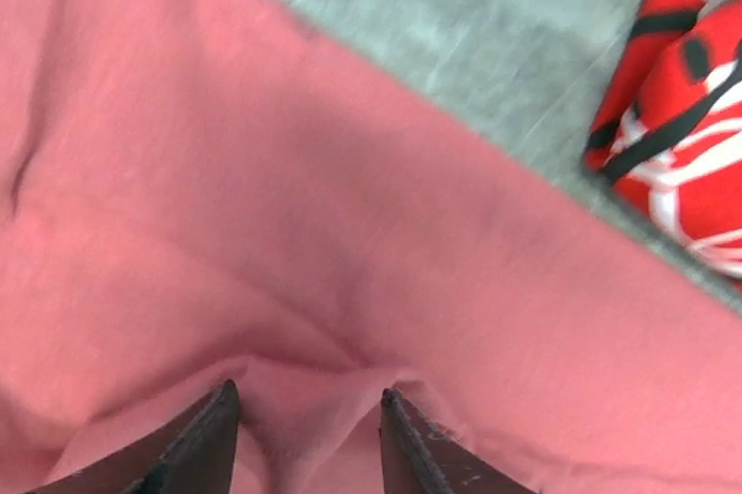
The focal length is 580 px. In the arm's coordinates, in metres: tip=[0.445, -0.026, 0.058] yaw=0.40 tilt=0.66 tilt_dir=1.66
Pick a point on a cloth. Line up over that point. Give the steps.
Cloth: at (145, 192)
Spot straight below the gripper: (283, 352)
Gap right in the image ≈ -0.040 m
Gap up in the image ≈ 0.051 m
Image right, in the arm's axes = (cos(yaw), sin(yaw)) = (cos(0.40), sin(0.40)) = (0.921, 0.389)
Image up, in the arm's axes = (-sin(yaw), cos(yaw)) = (-0.389, 0.921)
Move = gap right * image right + gap up * image up = -0.040 * (0.921, 0.389) + 0.051 * (-0.389, 0.921) = (-0.057, 0.031) m
Goal = tip + move = (0.445, -0.026) + (-0.057, 0.031) = (0.388, 0.005) m
Distance to move = sqrt((-0.057)^2 + 0.031^2) = 0.065 m
Already lined up (within 0.02 m)? 0.065 >= 0.02, so no
